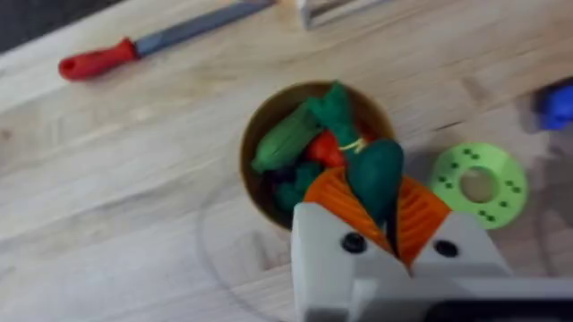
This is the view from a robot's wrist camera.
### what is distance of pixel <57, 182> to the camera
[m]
0.438 m.

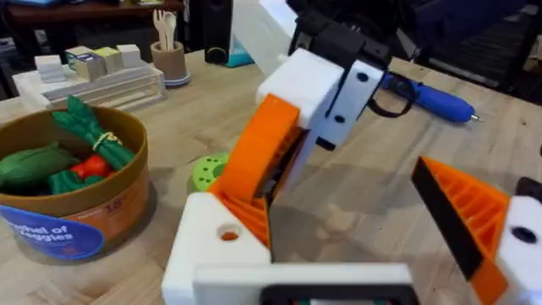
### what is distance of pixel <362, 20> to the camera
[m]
0.244 m.

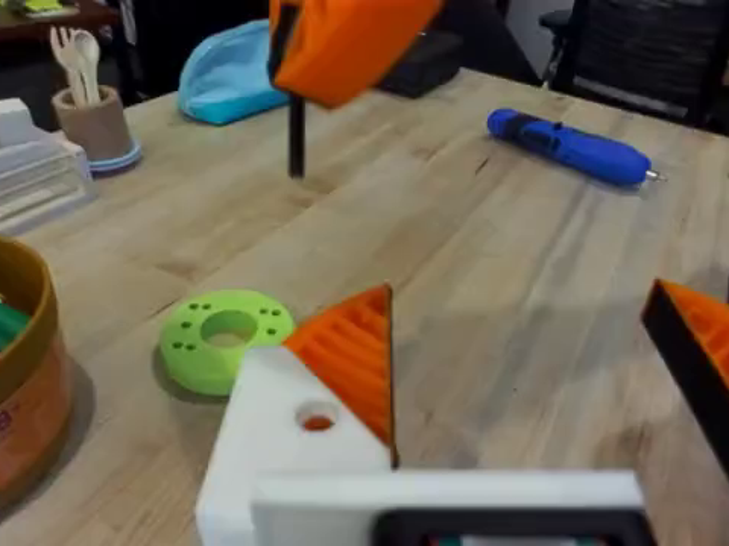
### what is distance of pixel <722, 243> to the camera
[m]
0.553 m.

